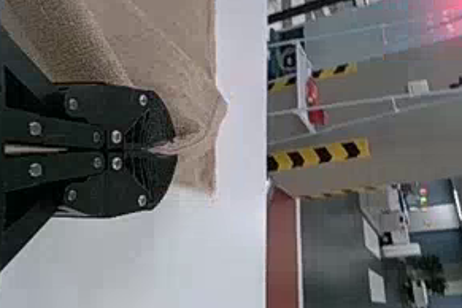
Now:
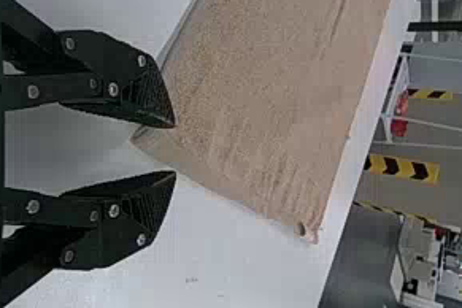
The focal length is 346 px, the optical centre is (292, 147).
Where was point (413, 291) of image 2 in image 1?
[389, 242]
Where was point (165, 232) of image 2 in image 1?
out of view
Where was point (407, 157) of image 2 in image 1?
[334, 141]
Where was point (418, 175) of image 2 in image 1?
[351, 154]
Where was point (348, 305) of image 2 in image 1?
[335, 289]
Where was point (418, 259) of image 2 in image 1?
[383, 213]
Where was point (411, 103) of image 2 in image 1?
[320, 86]
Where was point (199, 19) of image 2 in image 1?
out of view
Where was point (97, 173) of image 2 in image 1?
out of view
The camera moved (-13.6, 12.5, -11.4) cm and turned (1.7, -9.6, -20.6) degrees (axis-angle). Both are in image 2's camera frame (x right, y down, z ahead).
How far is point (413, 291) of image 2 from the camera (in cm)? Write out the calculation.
Same point in image 1: (389, 242)
Lens distortion: small
Without the rotation = (389, 242) rotated by (-1.7, 9.6, 20.6) degrees = (410, 299)
Disparity in y = 299 - 291 = 8 px, too small to triangulate
Estimated depth ≈ 853.4 cm
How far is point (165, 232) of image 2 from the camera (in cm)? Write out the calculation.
Same point in image 1: out of view, so can't triangulate
Estimated depth ≈ 24.2 cm
